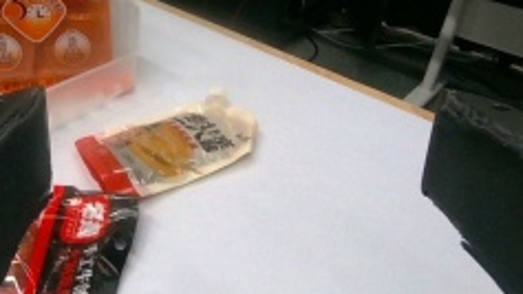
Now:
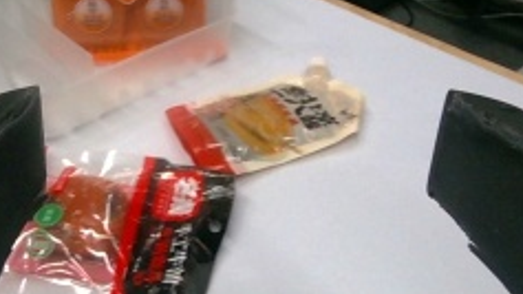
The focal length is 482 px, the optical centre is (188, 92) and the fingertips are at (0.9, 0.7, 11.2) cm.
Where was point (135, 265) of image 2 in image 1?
[44, 286]
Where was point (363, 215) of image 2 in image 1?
[256, 226]
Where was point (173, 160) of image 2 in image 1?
[81, 187]
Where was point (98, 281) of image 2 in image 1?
out of view
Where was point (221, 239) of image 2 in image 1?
[126, 256]
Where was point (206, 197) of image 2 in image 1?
[112, 219]
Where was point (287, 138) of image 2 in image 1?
[188, 161]
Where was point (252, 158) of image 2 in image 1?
[156, 180]
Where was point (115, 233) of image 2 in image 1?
[24, 258]
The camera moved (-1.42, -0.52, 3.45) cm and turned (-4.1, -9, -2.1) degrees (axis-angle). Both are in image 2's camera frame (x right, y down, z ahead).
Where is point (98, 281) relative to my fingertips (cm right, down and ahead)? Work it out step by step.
Match in image 1: out of view, so can't triangulate
Estimated depth: about 27.8 cm
Right of the camera = (x - centre x) * depth / focal length = (98 - 188) * 27.8 / 482 = -5.2 cm
Down from the camera = (y - centre y) * depth / focal length = (281 - 92) * 27.8 / 482 = 10.9 cm
From the fingertips = (right, down, depth) - fingertips = (-5.2, 10.9, 27.8) - (0.9, 0.7, 11.2) = (-6.1, 10.2, 16.6) cm
Would closing now pinch that exact spot? no
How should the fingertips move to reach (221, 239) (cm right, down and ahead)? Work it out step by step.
Match in image 1: (126, 256)
Lens distortion: small
Without the rotation = (126, 256) rotated by (4.1, 9, 2.1) degrees = (197, 216)
Shift in x = 197 - 221 = -24 px
Pixels from centre = 197 - 188 = 9 px
Depth = (focal length * move right - pixels from centre * move ahead) / shift = (482 * (-1.42) - 9 * 3.45) / (-24) = (-684.44 - 31.05) / (-24) = -715.49 / (-24) = 29.8 cm
Right of the camera = (x - centre x) * depth / focal length = (221 - 188) * 29.8 / 482 = 2.0 cm
Down from the camera = (y - centre y) * depth / focal length = (239 - 92) * 29.8 / 482 = 9.1 cm
From the fingertips = (right, down, depth) - fingertips = (2.0, 9.1, 29.8) - (0.9, 0.7, 11.2) = (1.1, 8.4, 18.6) cm
Would closing now pinch that exact spot? no
